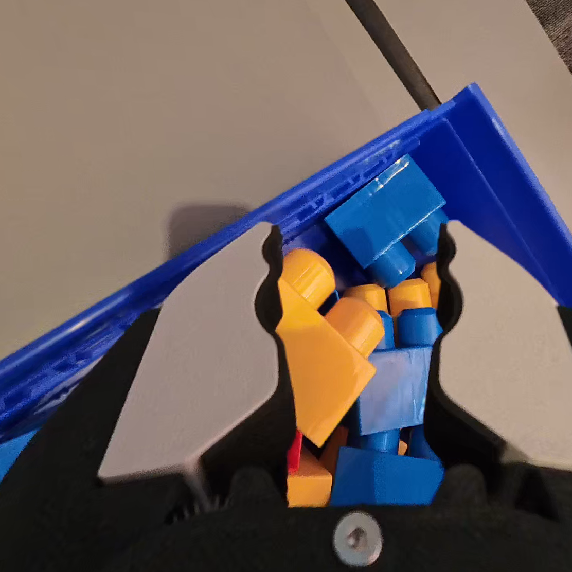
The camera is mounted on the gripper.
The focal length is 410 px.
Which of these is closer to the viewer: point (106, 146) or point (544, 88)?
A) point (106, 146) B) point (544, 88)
A
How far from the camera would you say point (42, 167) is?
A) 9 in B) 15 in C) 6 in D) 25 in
A
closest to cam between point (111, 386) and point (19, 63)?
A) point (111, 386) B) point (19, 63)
A
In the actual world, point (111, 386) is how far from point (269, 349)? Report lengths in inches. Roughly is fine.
1 in
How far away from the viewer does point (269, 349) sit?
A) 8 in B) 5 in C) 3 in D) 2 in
C
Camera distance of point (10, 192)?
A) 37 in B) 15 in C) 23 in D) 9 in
D
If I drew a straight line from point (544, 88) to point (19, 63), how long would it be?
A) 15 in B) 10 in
A
